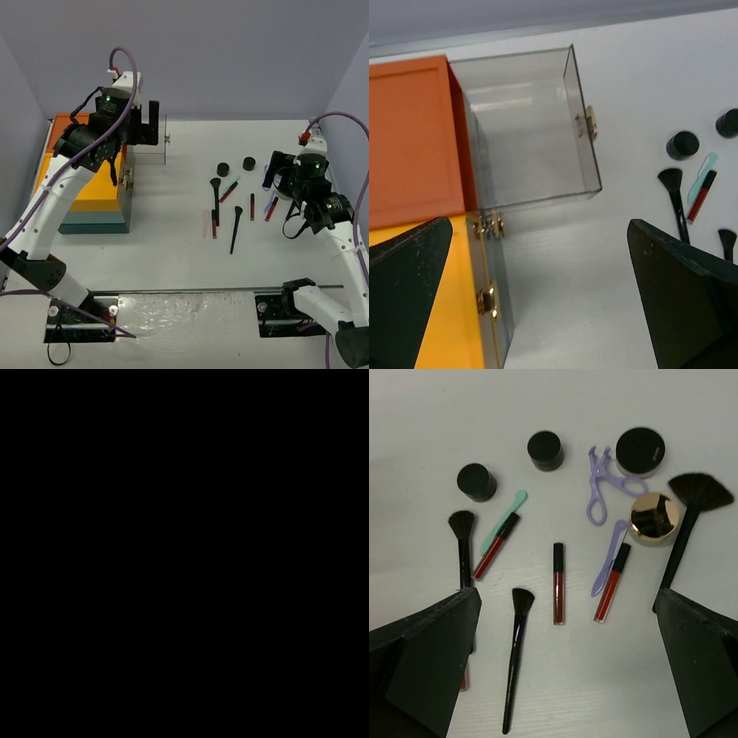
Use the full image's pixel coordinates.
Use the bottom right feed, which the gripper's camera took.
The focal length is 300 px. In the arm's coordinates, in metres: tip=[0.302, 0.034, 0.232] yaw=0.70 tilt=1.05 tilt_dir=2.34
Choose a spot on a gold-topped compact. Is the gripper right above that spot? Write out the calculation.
Gold-topped compact: pixel (654, 517)
Where the gripper would land: (593, 604)
Error right in the picture ≈ 0.075 m
Error up in the picture ≈ 0.097 m
Picture right, in the arm's axes = (cos(yaw), sin(yaw)) = (cos(0.70), sin(0.70)) = (0.765, 0.644)
Picture up, in the arm's axes = (-sin(yaw), cos(yaw)) = (-0.644, 0.765)
Move = error right × picture right + error up × picture up = 0.075 × (0.765, 0.644) + 0.097 × (-0.644, 0.765) = (-0.005, 0.123) m
Target = tip + move = (0.302, 0.034) + (-0.005, 0.123) = (0.297, 0.157) m
Length of the move = √((-0.005)² + 0.123²) = 0.123 m
Lined up (within 0.02 m)? 0.123 ≥ 0.02, so no
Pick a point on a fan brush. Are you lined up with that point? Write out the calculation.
Fan brush: pixel (688, 526)
Where the gripper would land: (593, 604)
Error right in the picture ≈ 0.119 m
Error up in the picture ≈ 0.093 m
Picture right, in the arm's axes = (cos(yaw), sin(yaw)) = (cos(0.70), sin(0.70)) = (0.765, 0.644)
Picture up, in the arm's axes = (-sin(yaw), cos(yaw)) = (-0.644, 0.765)
Move = error right × picture right + error up × picture up = 0.119 × (0.765, 0.644) + 0.093 × (-0.644, 0.765) = (0.031, 0.148) m
Target = tip + move = (0.302, 0.034) + (0.031, 0.148) = (0.333, 0.182) m
Length of the move = √(0.031² + 0.148²) = 0.151 m
Lined up (within 0.02 m)? 0.151 ≥ 0.02, so no
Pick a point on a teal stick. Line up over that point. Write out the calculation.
Teal stick: pixel (520, 497)
Where the gripper would land: (593, 604)
Error right in the picture ≈ -0.097 m
Error up in the picture ≈ 0.144 m
Picture right, in the arm's axes = (cos(yaw), sin(yaw)) = (cos(0.70), sin(0.70)) = (0.765, 0.644)
Picture up, in the arm's axes = (-sin(yaw), cos(yaw)) = (-0.644, 0.765)
Move = error right × picture right + error up × picture up = -0.097 × (0.765, 0.644) + 0.144 × (-0.644, 0.765) = (-0.167, 0.048) m
Target = tip + move = (0.302, 0.034) + (-0.167, 0.048) = (0.135, 0.082) m
Length of the move = √((-0.167)² + 0.048²) = 0.174 m
Already lined up (within 0.02 m)? 0.174 ≥ 0.02, so no
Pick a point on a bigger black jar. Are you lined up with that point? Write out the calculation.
Bigger black jar: pixel (640, 450)
Where the gripper would land: (593, 604)
Error right in the picture ≈ 0.066 m
Error up in the picture ≈ 0.192 m
Picture right, in the arm's axes = (cos(yaw), sin(yaw)) = (cos(0.70), sin(0.70)) = (0.765, 0.644)
Picture up, in the arm's axes = (-sin(yaw), cos(yaw)) = (-0.644, 0.765)
Move = error right × picture right + error up × picture up = 0.066 × (0.765, 0.644) + 0.192 × (-0.644, 0.765) = (-0.073, 0.189) m
Target = tip + move = (0.302, 0.034) + (-0.073, 0.189) = (0.229, 0.223) m
Length of the move = √((-0.073)² + 0.189²) = 0.203 m
Lined up (within 0.02 m)? 0.203 ≥ 0.02, so no
